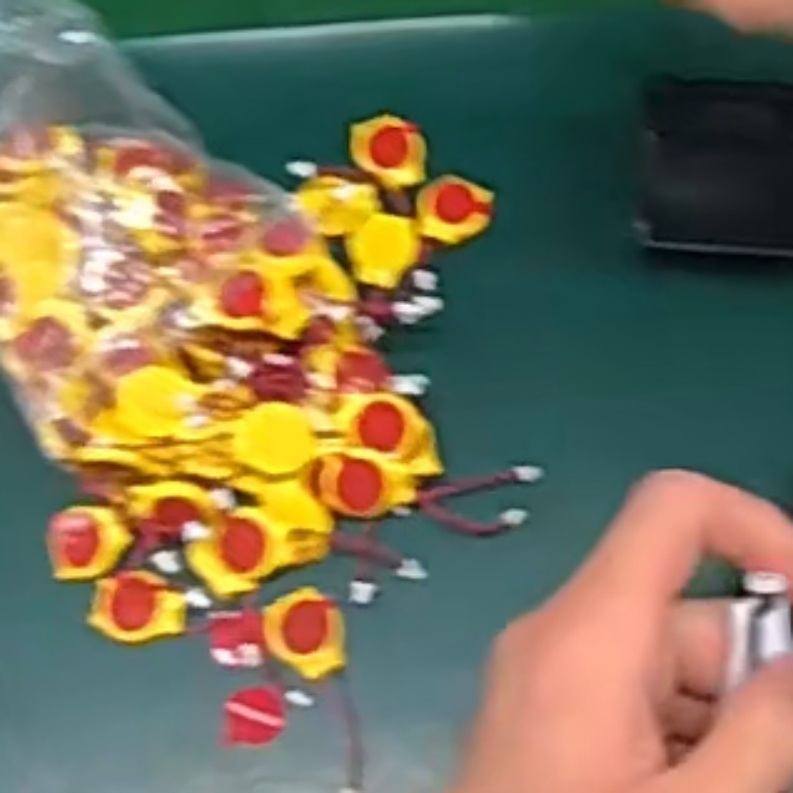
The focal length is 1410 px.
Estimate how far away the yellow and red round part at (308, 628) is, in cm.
39.0
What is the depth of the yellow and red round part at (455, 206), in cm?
44.1
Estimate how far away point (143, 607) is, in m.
0.396
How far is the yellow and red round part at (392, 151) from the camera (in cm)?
44.7
